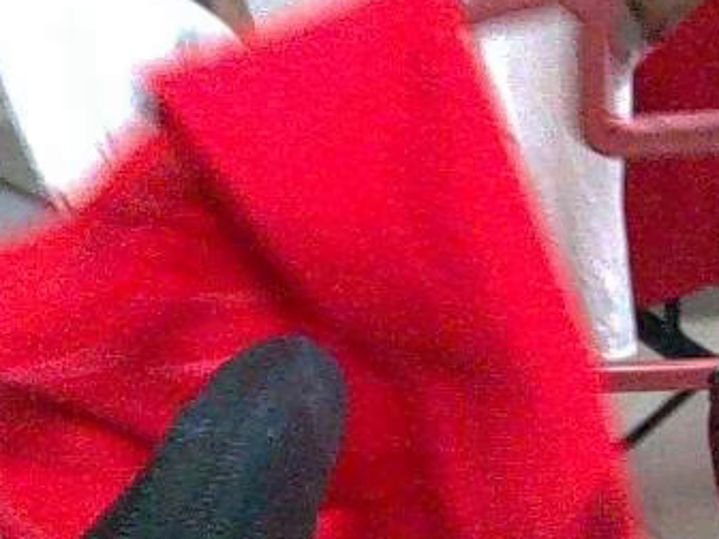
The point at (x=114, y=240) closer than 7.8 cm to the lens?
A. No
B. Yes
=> A
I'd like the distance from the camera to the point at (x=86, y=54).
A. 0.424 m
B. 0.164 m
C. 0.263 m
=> A
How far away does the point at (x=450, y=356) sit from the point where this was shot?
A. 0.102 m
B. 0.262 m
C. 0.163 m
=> C
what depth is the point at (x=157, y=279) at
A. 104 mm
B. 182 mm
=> B
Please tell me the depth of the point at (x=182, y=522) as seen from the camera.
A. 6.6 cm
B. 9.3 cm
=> A
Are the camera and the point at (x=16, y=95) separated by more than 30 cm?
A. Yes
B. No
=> A
